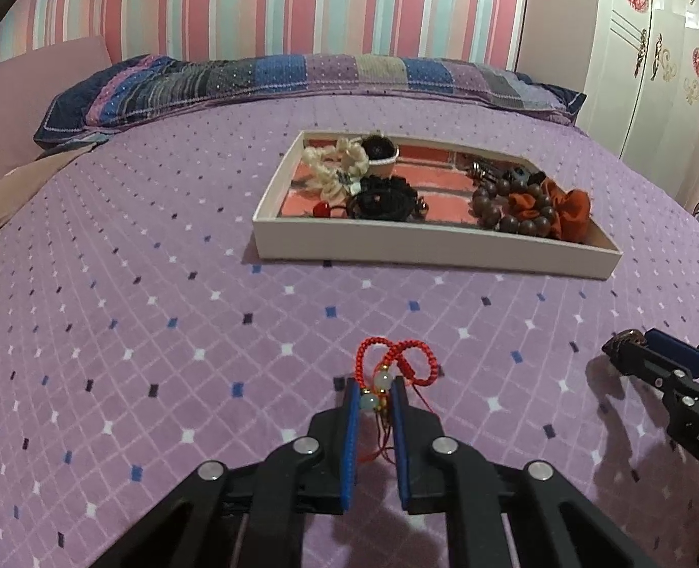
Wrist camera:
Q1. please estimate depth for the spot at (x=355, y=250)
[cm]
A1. Maybe 22.4 cm.

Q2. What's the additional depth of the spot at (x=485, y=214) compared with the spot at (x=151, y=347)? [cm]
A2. 11.3 cm, approximately.

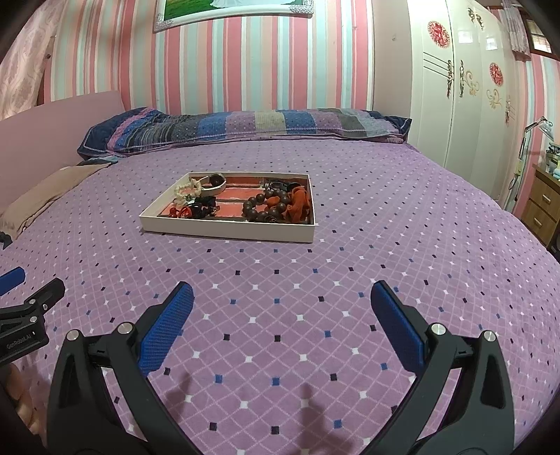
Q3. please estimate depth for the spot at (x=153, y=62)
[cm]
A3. Maybe 125.4 cm.

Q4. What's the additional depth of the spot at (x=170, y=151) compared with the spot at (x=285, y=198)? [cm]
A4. 60.1 cm, approximately.

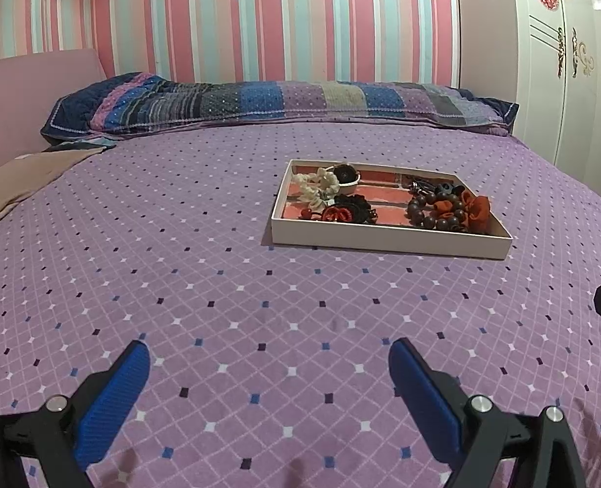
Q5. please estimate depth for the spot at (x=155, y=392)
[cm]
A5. Maybe 18.8 cm.

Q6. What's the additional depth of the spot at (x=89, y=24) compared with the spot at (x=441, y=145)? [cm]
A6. 32.0 cm, approximately.

